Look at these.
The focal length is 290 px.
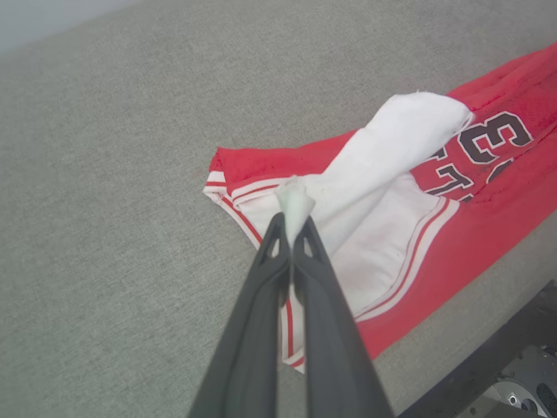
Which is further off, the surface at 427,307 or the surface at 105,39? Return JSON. {"answer": "surface at 105,39"}
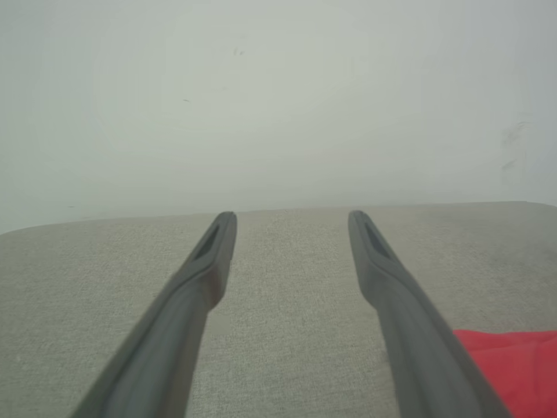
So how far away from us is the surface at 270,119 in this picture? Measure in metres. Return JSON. {"answer_m": 0.611}
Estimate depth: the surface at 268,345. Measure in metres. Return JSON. {"answer_m": 0.253}
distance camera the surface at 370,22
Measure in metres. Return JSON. {"answer_m": 0.545}
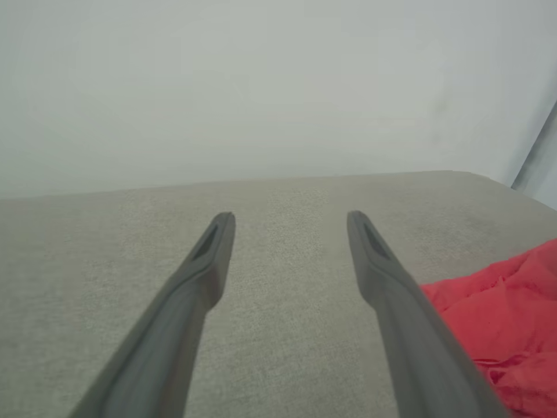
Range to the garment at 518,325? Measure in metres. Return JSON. {"answer_m": 0.205}
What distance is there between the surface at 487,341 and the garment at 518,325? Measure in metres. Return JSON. {"answer_m": 0.030}
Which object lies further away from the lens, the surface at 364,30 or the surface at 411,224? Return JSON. {"answer": "surface at 364,30"}
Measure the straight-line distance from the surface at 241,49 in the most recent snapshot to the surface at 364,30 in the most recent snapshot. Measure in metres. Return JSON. {"answer_m": 0.268}
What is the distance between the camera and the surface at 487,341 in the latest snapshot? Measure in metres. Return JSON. {"answer_m": 0.203}
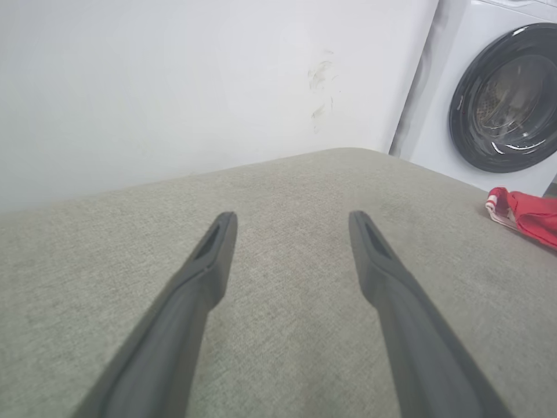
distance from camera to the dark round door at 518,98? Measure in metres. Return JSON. {"answer_m": 0.908}
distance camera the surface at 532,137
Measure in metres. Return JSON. {"answer_m": 0.927}
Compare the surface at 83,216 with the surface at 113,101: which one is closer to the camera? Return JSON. {"answer": "surface at 83,216"}
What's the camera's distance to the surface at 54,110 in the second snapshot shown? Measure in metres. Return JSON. {"answer_m": 0.557}
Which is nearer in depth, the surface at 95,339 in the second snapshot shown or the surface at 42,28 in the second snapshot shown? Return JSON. {"answer": "surface at 95,339 in the second snapshot shown"}
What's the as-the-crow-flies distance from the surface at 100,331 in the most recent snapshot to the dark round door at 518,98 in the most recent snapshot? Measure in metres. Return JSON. {"answer_m": 1.290}
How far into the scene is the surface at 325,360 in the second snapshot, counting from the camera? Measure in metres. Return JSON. {"answer_m": 0.241}
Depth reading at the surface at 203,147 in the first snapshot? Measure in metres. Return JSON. {"answer_m": 0.255}
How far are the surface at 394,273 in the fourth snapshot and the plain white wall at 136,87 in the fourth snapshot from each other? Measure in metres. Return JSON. {"answer_m": 0.482}
